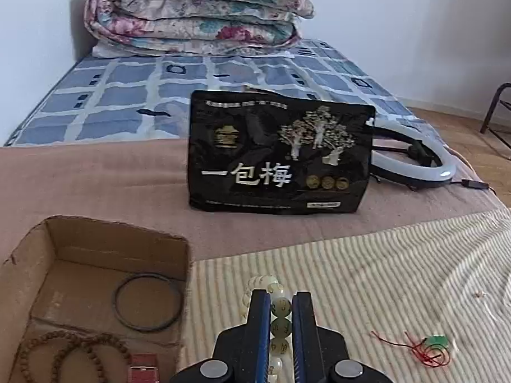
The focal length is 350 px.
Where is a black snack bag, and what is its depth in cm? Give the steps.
Pixel: (263, 152)
Opposite edges: (189, 148), (369, 157)
Size in pixels = √((369 - 189)² + (157 - 148)²) = 180 px
Physical size ≈ 23.1 cm
Depth = focal length · physical size / size in pixels = 350 · 23.1 / 180 = 44.9 cm
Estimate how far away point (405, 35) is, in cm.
160.2
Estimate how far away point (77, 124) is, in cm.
59.9
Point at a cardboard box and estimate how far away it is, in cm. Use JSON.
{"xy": [60, 278], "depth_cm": 30.6}
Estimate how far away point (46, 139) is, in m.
0.546
